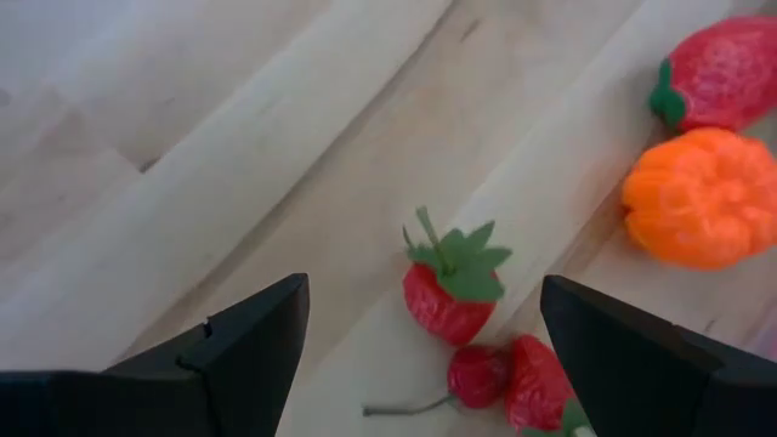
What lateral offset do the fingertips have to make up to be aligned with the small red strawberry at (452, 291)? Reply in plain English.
The horizontal offset in the image from the tool tip to the small red strawberry at (452, 291) is 0.9 cm to the right.
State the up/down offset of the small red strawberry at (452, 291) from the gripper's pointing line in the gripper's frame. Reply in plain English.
Looking through the wrist camera, the vertical separation between the gripper's forward line and the small red strawberry at (452, 291) is 0.8 cm down.
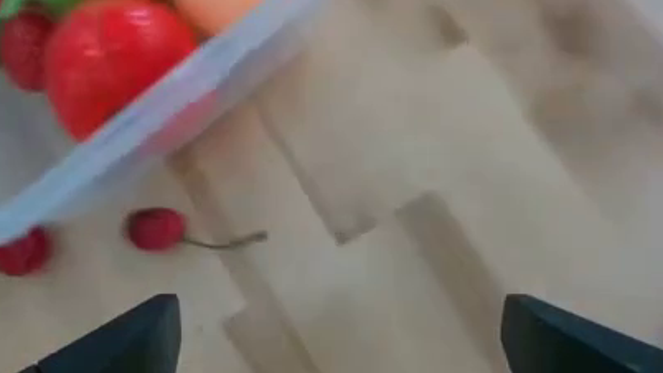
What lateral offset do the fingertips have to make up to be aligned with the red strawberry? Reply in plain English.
The horizontal offset in the image from the tool tip to the red strawberry is 7.6 cm to the left.
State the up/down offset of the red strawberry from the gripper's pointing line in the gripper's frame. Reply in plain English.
Looking through the wrist camera, the vertical separation between the gripper's forward line and the red strawberry is 4.5 cm up.
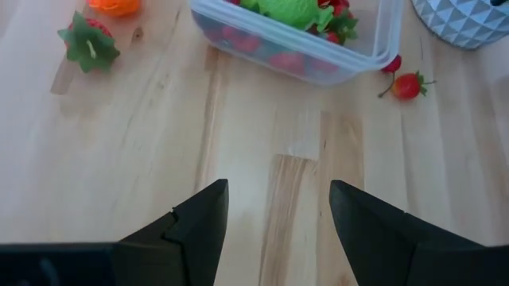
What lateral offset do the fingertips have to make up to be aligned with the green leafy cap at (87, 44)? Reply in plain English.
The horizontal offset in the image from the tool tip to the green leafy cap at (87, 44) is 13.3 cm to the left.
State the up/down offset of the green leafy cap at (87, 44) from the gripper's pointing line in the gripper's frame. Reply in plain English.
Looking through the wrist camera, the vertical separation between the gripper's forward line and the green leafy cap at (87, 44) is 6.2 cm up.
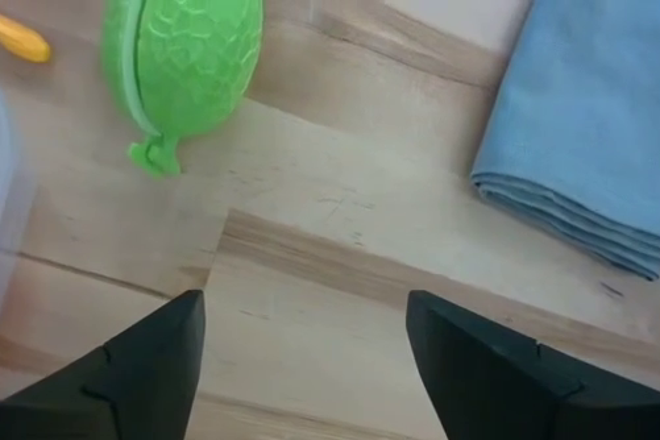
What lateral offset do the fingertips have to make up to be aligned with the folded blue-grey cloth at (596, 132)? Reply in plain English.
The horizontal offset in the image from the tool tip to the folded blue-grey cloth is 12.5 cm to the right.
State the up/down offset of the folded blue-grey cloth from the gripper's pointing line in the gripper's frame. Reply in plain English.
Looking through the wrist camera, the vertical separation between the gripper's forward line and the folded blue-grey cloth is 3.3 cm up.
